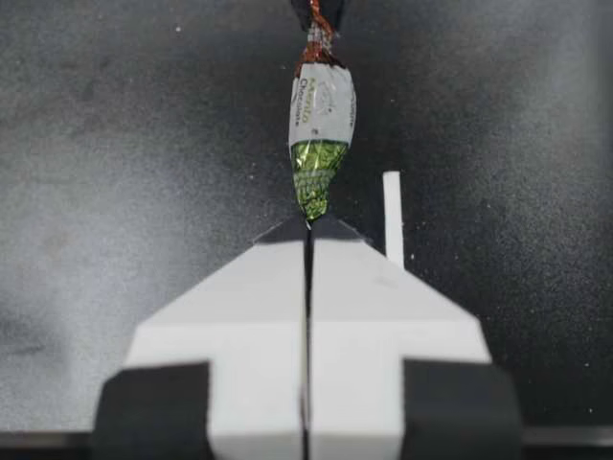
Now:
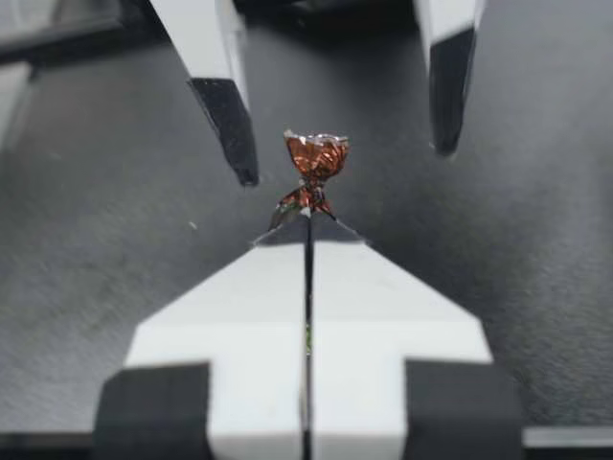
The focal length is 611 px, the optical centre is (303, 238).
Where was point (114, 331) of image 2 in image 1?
[101, 135]
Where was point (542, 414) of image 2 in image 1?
[512, 237]
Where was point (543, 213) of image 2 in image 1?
[538, 46]
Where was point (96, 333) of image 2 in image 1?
[82, 136]
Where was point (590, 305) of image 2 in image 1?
[569, 141]
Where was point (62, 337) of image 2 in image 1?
[46, 139]
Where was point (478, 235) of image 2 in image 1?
[472, 64]
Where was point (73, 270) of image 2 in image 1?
[50, 69]
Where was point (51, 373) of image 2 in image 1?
[38, 174]
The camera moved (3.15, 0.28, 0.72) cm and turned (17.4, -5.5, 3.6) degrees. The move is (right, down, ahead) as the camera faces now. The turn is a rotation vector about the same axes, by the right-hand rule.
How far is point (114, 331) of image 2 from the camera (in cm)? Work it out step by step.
In image 1: (101, 135)
Lens distortion: small
Without the rotation = (101, 135) rotated by (-17.4, 5.5, -3.6) degrees = (165, 333)
Disparity in x = 165 - 114 = 51 px
Pixels from centre = 165 - 303 = -138 px
Depth = (focal length * move right - pixels from centre * move ahead) / disparity = (611 * 3.15 - (-138) * 0.72) / 51 = (1924.65 - (-99.36)) / 51 = 2024.01 / 51 = 39.7 cm
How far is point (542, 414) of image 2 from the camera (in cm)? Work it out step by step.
In image 1: (512, 237)
Lens distortion: small
Without the rotation = (512, 237) rotated by (-17.4, 5.5, -3.6) degrees = (597, 416)
Disparity in x = 597 - 542 = 55 px
Pixels from centre = 597 - 303 = 294 px
Depth = (focal length * move right - pixels from centre * move ahead) / disparity = (611 * 3.15 - 294 * 0.72) / 55 = (1924.65 - 211.68) / 55 = 1712.97 / 55 = 31.1 cm
